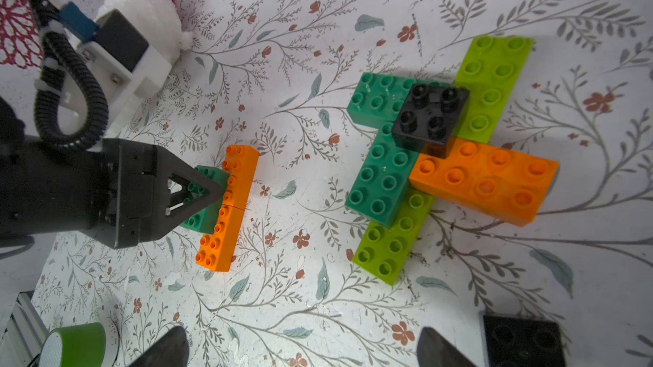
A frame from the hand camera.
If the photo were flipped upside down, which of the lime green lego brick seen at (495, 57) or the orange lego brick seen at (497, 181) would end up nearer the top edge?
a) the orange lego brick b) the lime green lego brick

a

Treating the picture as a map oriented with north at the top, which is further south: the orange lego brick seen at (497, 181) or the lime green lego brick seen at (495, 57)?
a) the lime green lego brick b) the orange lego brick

b

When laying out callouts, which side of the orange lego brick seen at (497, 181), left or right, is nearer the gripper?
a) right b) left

b

